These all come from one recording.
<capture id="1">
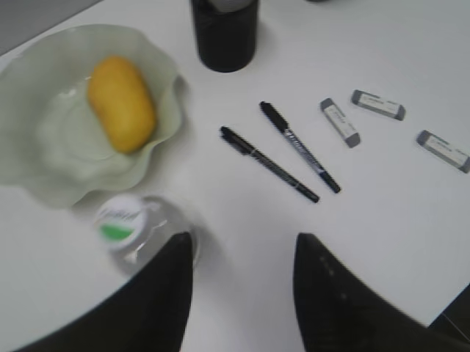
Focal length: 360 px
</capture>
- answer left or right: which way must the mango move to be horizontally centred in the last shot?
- Right.
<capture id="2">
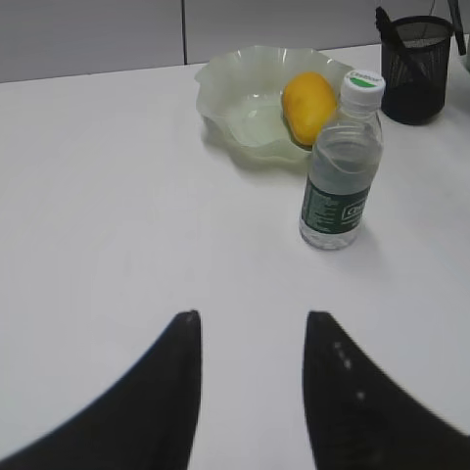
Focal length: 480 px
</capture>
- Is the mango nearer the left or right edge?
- Right.
